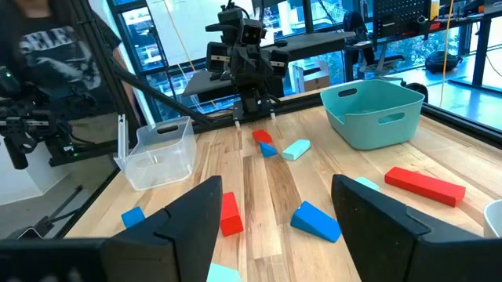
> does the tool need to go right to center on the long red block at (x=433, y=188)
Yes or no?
yes
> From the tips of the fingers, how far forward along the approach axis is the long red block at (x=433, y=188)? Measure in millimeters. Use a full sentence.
The remaining forward travel before the fingers are even with the long red block at (x=433, y=188) is 192 millimeters.
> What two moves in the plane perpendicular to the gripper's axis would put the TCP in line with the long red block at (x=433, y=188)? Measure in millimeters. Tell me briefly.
It's 221 millimeters right and 117 millimeters down.
